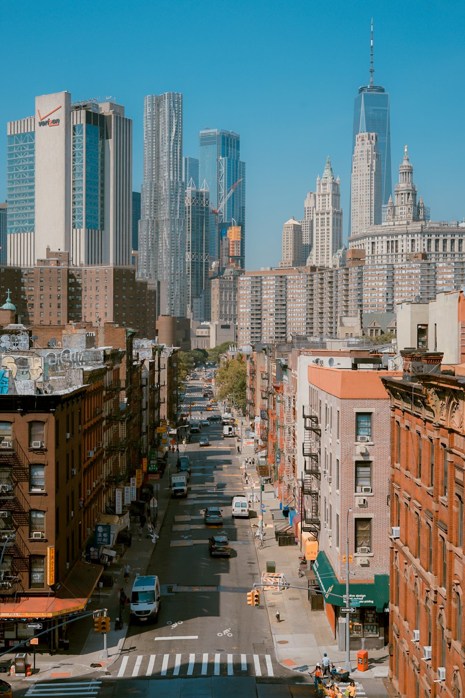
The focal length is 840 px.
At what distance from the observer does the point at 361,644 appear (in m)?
43.4

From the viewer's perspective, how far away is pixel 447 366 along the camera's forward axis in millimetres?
34875

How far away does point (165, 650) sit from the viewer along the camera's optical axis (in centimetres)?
4306

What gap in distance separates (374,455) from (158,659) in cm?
1503

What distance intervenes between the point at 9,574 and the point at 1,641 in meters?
3.53

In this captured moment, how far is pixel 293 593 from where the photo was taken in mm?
54219

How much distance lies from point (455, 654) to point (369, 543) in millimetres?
17382

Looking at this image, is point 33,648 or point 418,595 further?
point 33,648

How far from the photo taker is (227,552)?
205ft

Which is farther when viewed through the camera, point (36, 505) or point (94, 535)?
point (94, 535)

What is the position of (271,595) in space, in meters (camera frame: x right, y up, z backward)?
(2.52, -15.81, -54.06)

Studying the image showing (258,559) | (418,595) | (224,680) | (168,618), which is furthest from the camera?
(258,559)

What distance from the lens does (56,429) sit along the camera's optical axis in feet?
139

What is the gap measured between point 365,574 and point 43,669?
16723mm

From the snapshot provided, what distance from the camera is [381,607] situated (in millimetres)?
42688

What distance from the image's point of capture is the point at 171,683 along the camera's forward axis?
38.6m

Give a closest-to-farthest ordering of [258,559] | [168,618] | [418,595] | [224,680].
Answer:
[418,595] < [224,680] < [168,618] < [258,559]

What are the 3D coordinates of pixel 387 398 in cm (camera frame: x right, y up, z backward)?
(808, -258, -4384)

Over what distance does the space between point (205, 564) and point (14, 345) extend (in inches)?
924

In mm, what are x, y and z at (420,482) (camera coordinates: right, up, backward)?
(7194, -5126, -32281)

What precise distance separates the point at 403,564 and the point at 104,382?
105ft

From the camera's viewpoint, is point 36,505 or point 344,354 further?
point 344,354

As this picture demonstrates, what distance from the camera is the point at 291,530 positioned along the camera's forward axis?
2712 inches
